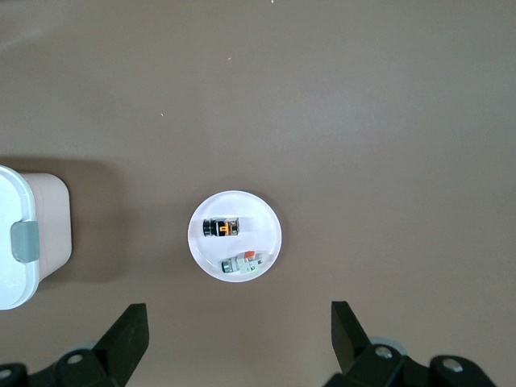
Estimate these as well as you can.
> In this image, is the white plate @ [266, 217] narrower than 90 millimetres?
No
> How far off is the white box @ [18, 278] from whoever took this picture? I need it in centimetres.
49
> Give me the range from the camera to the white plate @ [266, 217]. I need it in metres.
0.61
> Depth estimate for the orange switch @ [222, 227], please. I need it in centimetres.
58
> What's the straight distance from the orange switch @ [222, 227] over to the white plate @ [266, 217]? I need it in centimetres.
9
